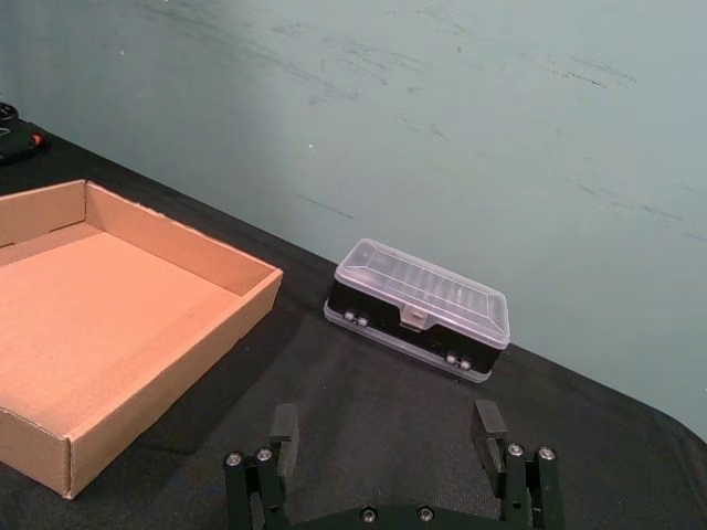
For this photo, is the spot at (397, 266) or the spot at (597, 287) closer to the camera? spot at (397, 266)
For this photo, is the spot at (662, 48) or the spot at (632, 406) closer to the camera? spot at (632, 406)
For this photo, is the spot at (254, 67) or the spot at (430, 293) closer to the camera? spot at (430, 293)
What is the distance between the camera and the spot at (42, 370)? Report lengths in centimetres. 24.8
